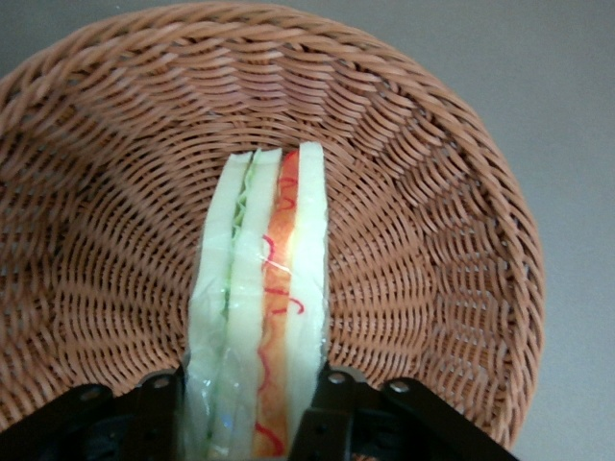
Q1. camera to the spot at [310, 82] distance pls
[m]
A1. About 0.176 m.

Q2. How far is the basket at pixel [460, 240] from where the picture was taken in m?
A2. Approximately 0.196 m.

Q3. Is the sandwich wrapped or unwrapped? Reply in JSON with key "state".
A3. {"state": "wrapped"}

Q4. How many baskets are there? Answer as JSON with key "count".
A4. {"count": 1}

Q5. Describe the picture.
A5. A sandwich in clear plastic wrap is at a black gripper, with a round brown wicker basket behind it on a plain grey surface.

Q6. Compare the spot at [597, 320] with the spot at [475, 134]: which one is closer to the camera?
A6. The closer one is the spot at [475, 134].

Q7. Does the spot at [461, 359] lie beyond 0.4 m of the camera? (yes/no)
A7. no

